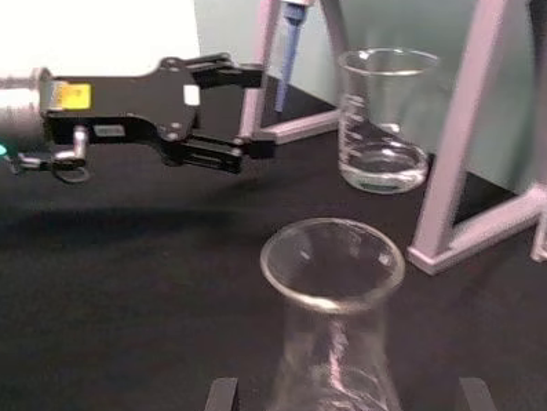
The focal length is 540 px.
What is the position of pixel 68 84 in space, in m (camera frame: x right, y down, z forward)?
(-0.137, -0.081, 0.380)

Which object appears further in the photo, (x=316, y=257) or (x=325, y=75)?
(x=325, y=75)

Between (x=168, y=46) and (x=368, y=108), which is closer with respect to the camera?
(x=368, y=108)

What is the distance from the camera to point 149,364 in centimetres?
33.6

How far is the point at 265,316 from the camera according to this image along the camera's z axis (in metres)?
0.37

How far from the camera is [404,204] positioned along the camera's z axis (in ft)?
1.61

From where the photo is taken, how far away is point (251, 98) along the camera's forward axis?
0.58m

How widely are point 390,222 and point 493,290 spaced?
11.4 centimetres

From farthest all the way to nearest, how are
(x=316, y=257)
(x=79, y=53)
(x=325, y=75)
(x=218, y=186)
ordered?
(x=79, y=53) > (x=325, y=75) > (x=218, y=186) > (x=316, y=257)

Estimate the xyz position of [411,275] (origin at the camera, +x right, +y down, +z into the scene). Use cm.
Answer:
(10.4, 5.2, 39.9)

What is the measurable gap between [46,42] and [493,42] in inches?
32.85

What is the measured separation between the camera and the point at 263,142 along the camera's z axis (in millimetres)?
367

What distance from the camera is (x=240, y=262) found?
0.42m

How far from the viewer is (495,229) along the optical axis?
0.42 meters

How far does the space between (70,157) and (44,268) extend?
0.12 meters

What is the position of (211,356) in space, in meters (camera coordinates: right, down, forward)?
(-0.038, 0.094, 0.339)

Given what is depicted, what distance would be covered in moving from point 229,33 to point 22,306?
0.67 m

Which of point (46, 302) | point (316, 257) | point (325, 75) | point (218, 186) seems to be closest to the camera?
point (316, 257)

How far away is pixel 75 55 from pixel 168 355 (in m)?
0.79

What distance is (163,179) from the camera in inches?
21.95

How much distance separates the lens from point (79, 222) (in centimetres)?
49.2

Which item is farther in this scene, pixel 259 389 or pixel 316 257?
pixel 259 389

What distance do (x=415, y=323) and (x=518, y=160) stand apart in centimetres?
23.0
